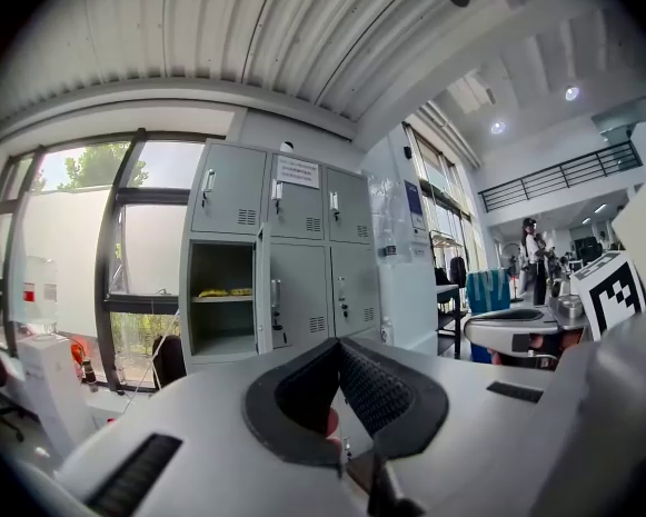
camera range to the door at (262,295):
39.5 cm
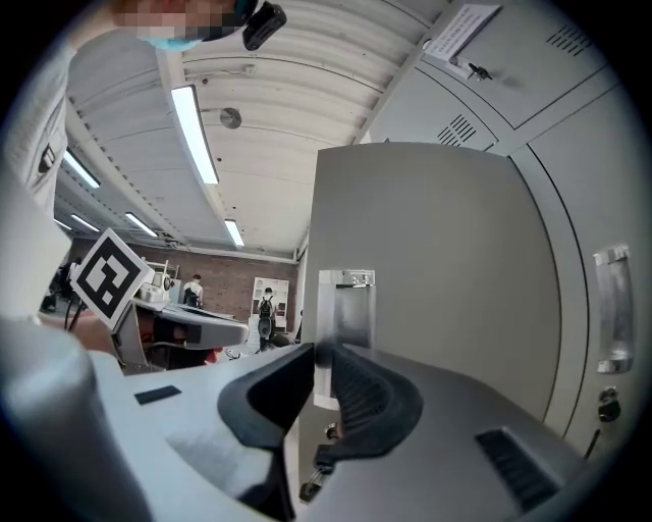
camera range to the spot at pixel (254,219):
299.6 cm
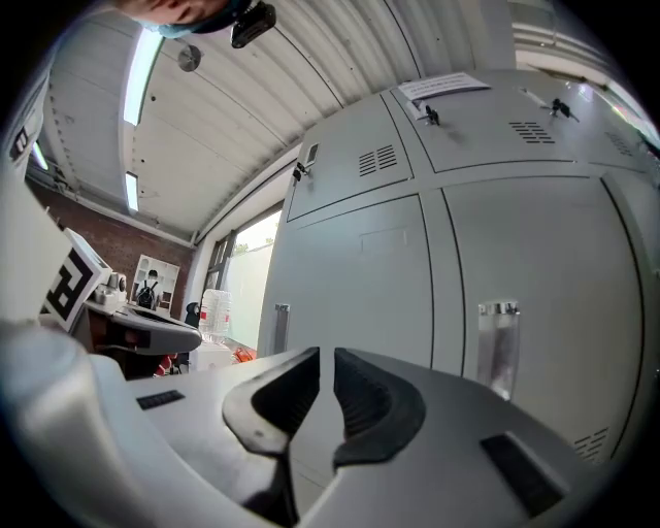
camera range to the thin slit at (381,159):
22.7 cm
